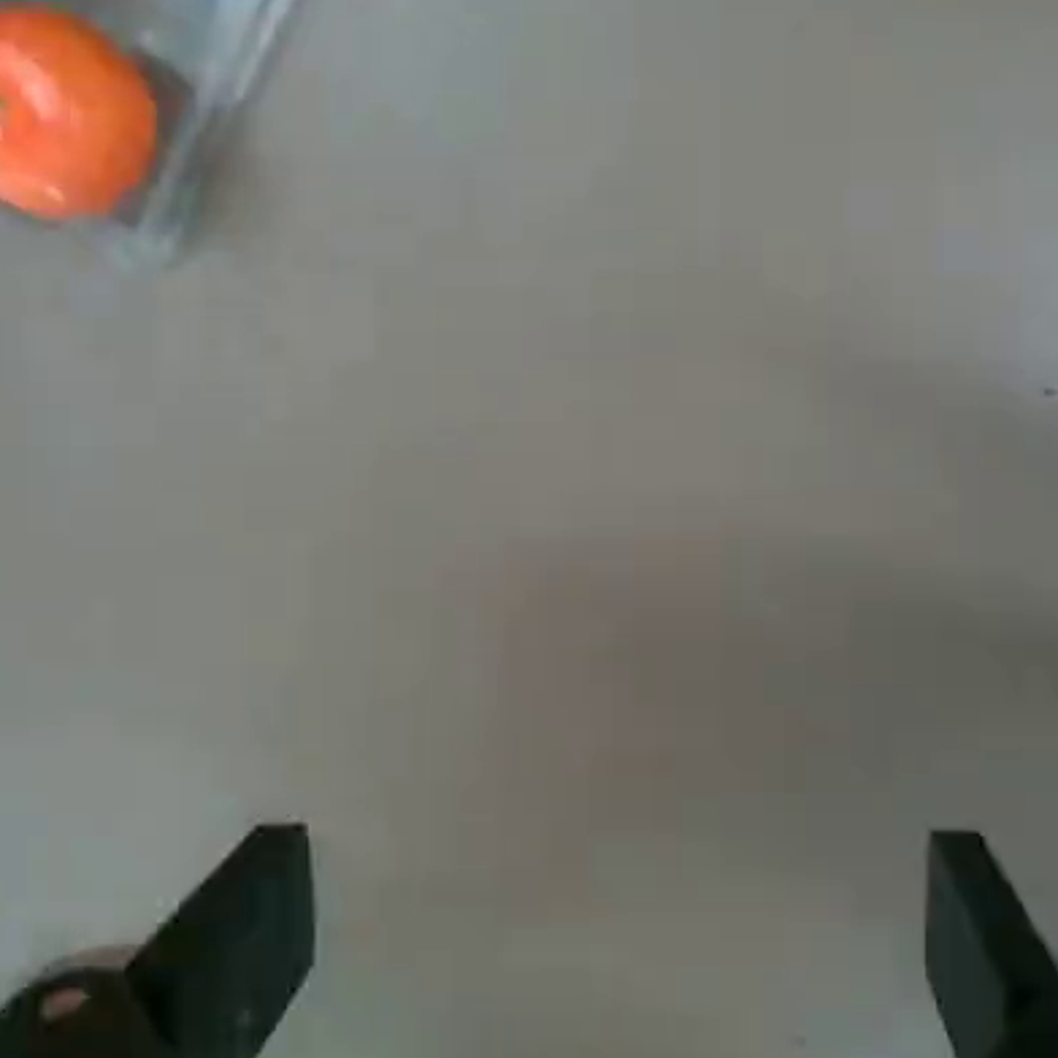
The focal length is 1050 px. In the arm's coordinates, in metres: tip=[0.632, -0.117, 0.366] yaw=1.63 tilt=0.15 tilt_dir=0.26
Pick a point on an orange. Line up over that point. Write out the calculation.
Orange: pixel (41, 112)
Where the gripper would land: (653, 403)
Gap right in the picture ≈ -0.227 m
Gap up in the picture ≈ 0.130 m
Picture right, in the arm's axes = (cos(yaw), sin(yaw)) = (cos(1.63), sin(1.63)) = (-0.059, 0.998)
Picture up, in the arm's axes = (-sin(yaw), cos(yaw)) = (-0.998, -0.059)
Move = gap right × picture right + gap up × picture up = -0.227 × (-0.059, 0.998) + 0.130 × (-0.998, -0.059) = (-0.116, -0.234) m
Target = tip + move = (0.632, -0.117) + (-0.116, -0.234) = (0.516, -0.351) m
Distance to move = √((-0.116)² + (-0.234)²) = 0.261 m
Lined up to begin with (within 0.02 m)? 0.261 ≥ 0.02, so no
